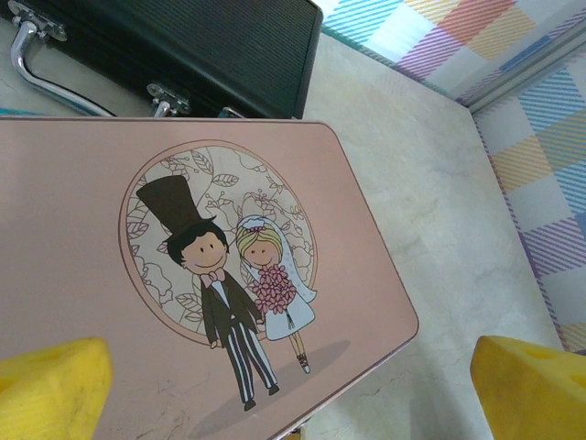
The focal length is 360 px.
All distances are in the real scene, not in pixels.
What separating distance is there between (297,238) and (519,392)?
0.156 metres

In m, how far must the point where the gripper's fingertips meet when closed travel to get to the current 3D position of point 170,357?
0.086

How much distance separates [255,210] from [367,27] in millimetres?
479

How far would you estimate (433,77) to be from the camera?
2.270 feet

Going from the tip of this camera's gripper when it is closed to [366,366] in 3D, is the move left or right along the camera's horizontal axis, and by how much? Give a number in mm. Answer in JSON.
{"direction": "right", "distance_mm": 47}

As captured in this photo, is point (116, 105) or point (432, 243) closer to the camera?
point (116, 105)

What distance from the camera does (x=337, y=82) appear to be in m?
0.489

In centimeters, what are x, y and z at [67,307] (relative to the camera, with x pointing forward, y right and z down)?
(14.1, -8.8, 3.4)

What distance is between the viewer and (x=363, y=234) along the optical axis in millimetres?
261

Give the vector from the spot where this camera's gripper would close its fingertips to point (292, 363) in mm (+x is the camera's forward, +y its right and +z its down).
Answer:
(97, 2, 40)

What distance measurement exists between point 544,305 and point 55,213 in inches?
27.75

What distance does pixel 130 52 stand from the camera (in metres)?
0.255

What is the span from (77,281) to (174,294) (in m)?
0.041

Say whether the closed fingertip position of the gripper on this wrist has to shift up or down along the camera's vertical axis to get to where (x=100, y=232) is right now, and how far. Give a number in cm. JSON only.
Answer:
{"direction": "up", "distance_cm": 3.0}

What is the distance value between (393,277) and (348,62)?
380 mm

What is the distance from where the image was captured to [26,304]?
0.134 meters

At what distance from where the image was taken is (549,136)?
67.5 cm

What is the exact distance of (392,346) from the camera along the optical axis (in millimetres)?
235

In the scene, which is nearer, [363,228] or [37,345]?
[37,345]

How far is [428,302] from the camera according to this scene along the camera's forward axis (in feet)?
1.372

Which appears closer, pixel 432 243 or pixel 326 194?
pixel 326 194

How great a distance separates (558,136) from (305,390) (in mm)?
731

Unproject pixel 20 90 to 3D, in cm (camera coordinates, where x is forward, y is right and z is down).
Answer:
(24.5, -18.4, -9.0)

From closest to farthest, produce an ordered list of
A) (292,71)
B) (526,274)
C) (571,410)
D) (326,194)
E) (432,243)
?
(571,410) < (326,194) < (292,71) < (432,243) < (526,274)

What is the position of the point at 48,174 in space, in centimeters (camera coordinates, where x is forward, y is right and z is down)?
(15.5, -10.4, -2.0)

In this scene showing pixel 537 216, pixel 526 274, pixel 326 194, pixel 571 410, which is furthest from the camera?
pixel 537 216

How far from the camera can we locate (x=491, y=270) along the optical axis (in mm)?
535
